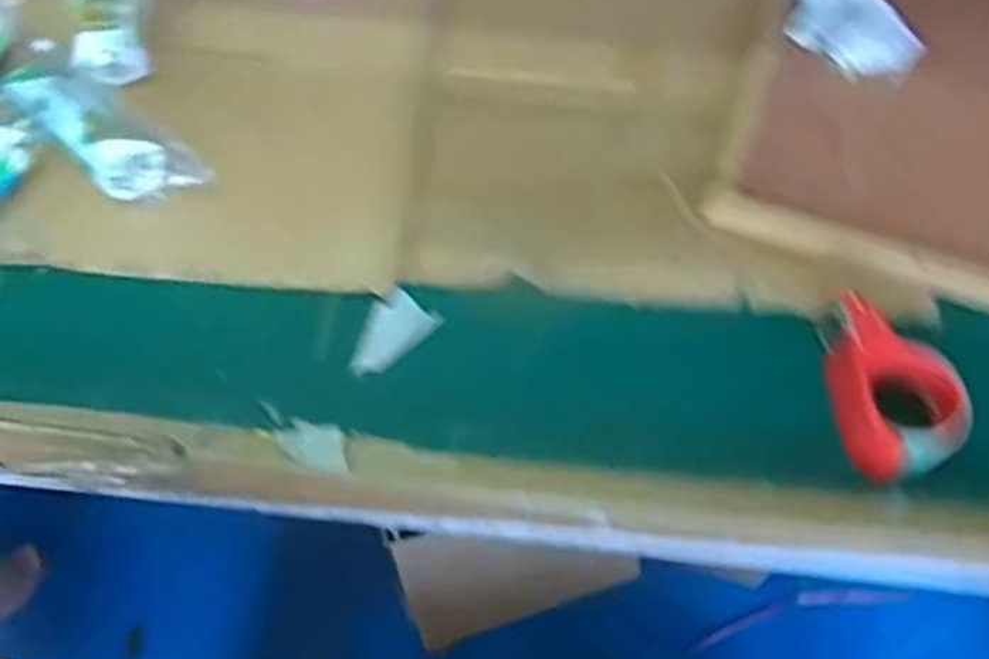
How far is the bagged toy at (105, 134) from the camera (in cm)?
80.1
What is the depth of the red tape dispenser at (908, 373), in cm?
72.9
